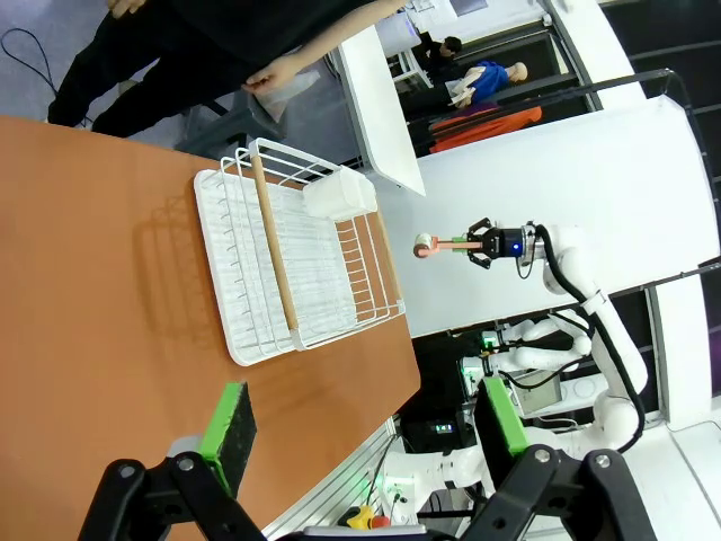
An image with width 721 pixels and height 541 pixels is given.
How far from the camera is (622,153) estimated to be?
6.262ft

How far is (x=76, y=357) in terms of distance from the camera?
13.30 inches

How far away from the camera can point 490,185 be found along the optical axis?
2186 mm

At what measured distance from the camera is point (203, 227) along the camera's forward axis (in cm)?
55.7

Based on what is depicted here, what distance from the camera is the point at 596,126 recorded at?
1937 mm

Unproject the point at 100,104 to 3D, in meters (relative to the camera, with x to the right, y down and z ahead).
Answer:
(-0.975, -0.648, 1.222)

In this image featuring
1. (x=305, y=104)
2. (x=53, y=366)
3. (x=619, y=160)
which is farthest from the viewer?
(x=305, y=104)

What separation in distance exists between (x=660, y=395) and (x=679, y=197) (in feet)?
7.140

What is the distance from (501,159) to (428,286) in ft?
2.731

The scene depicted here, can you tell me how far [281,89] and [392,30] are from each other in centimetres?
146.2

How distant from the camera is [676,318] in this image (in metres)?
2.721

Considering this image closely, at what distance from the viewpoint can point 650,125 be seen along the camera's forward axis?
1.820 m

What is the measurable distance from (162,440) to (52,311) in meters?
0.193

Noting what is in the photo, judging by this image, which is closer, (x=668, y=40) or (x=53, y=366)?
(x=53, y=366)

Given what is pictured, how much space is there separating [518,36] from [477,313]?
2.621 m

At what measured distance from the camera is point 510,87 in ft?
9.267

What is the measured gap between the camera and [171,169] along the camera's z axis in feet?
1.704

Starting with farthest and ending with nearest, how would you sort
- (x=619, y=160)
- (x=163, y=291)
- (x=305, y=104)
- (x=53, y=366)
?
(x=305, y=104)
(x=619, y=160)
(x=163, y=291)
(x=53, y=366)

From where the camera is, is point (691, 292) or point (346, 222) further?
point (691, 292)

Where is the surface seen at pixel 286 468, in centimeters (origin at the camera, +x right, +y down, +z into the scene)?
(-11.6, 30.3, 59.1)

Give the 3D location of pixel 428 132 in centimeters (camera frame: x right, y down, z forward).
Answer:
(45.7, -96.3, 259.3)

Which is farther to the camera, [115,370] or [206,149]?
[206,149]

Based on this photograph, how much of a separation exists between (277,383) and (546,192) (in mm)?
1979
